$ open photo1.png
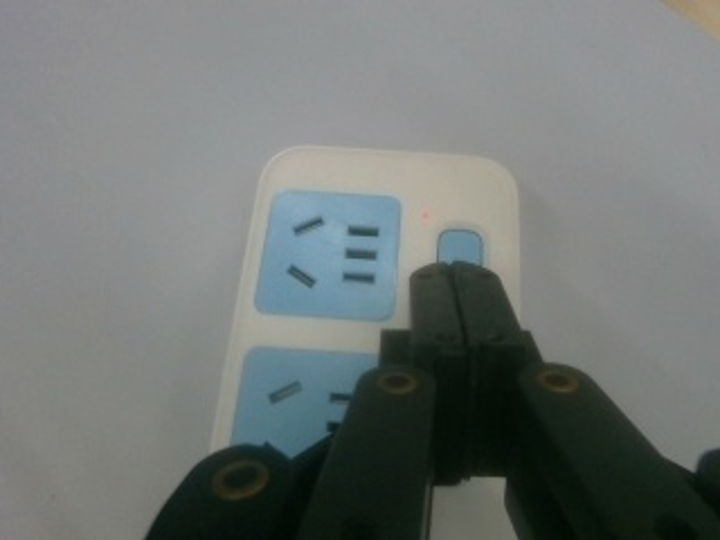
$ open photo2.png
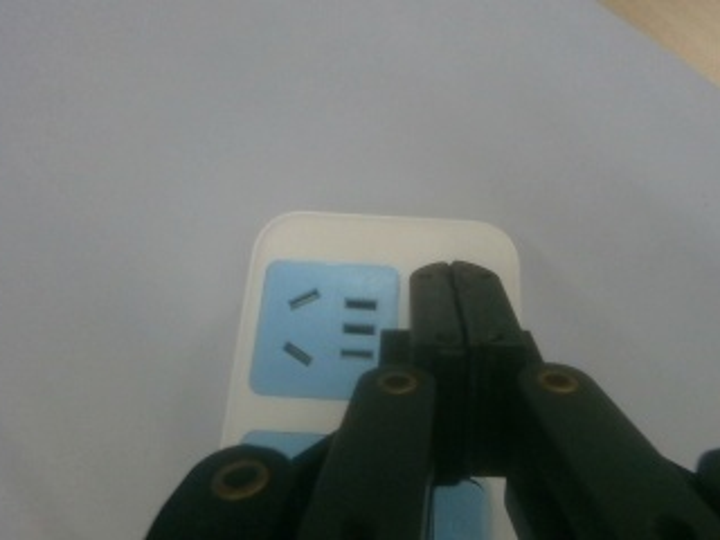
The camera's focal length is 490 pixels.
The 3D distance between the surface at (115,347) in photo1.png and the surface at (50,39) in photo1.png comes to 4.9 inches.
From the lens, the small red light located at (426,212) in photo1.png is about 5.2 inches away.
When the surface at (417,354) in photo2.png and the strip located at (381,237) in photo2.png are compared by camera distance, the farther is the strip located at (381,237) in photo2.png.
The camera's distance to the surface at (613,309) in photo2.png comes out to 6.0 inches.
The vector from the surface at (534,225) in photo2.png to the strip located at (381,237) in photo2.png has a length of 2.4 inches.
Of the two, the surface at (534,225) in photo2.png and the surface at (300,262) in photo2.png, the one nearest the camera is the surface at (300,262) in photo2.png.
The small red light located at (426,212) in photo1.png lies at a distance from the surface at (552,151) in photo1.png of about 2.7 inches.
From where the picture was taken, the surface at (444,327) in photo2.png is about 3.3 inches away.
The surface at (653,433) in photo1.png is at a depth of 5.4 inches.
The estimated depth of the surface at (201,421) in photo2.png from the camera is 5.9 inches.
